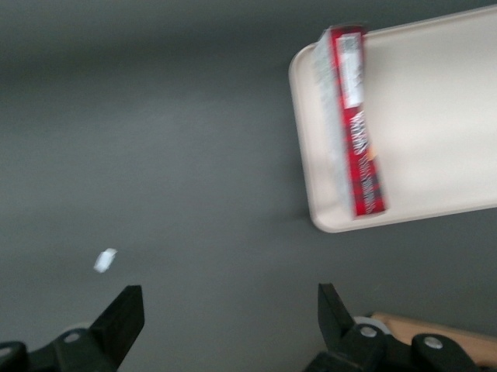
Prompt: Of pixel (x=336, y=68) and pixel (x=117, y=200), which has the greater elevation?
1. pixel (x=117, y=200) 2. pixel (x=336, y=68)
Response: 2. pixel (x=336, y=68)

